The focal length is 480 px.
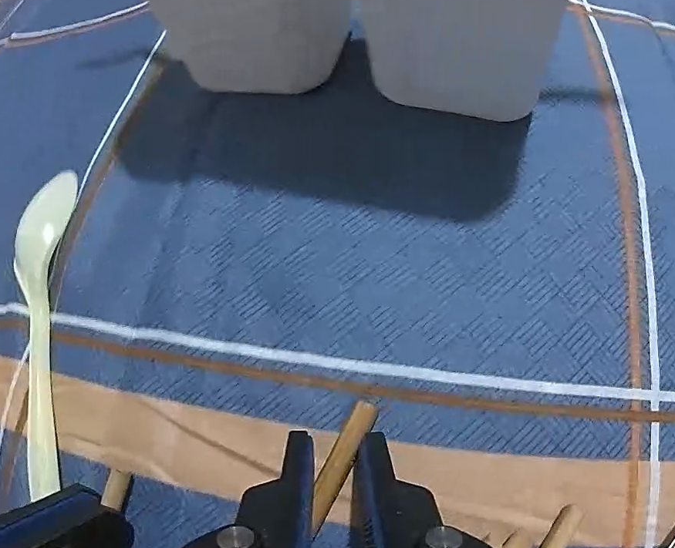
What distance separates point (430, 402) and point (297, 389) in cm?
3.8

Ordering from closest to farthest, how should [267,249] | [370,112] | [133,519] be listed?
[133,519] < [267,249] < [370,112]

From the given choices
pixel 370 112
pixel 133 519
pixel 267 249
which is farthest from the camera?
pixel 370 112

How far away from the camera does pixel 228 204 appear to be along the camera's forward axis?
0.165 meters

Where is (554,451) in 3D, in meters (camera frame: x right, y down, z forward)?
(0.061, 0.048, 0.116)

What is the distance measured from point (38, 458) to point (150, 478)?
46mm

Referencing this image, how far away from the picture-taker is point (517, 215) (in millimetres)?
149

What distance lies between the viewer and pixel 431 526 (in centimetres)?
8.0

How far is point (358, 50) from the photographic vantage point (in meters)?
0.192

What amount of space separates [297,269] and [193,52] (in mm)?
100

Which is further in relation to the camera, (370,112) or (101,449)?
(370,112)

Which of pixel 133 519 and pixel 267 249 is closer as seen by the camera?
pixel 133 519

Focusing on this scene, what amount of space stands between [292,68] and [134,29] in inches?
5.28

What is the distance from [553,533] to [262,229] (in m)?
0.131

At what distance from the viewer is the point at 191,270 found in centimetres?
15.5

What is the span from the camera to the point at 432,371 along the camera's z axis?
0.430ft

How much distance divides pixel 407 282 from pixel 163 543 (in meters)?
0.110

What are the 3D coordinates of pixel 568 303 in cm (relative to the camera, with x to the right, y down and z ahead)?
(7.1, 0.8, 13.4)

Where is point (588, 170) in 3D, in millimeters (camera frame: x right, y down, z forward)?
(91, -40, 153)

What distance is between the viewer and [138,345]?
0.481 feet

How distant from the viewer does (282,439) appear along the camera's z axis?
128 mm

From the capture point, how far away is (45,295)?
0.157 meters

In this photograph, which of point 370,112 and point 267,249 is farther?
point 370,112
